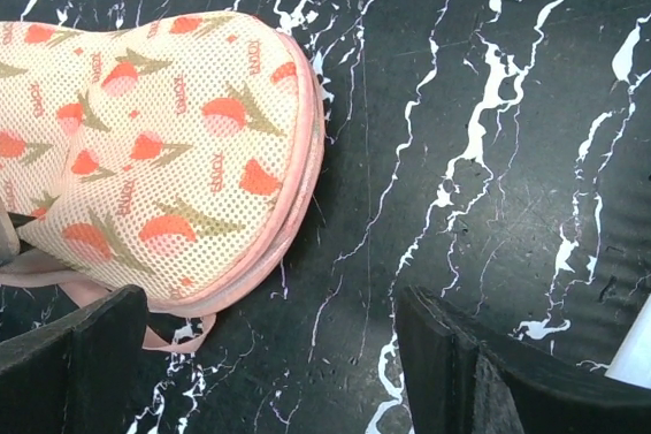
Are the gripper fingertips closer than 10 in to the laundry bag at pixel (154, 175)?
Yep.

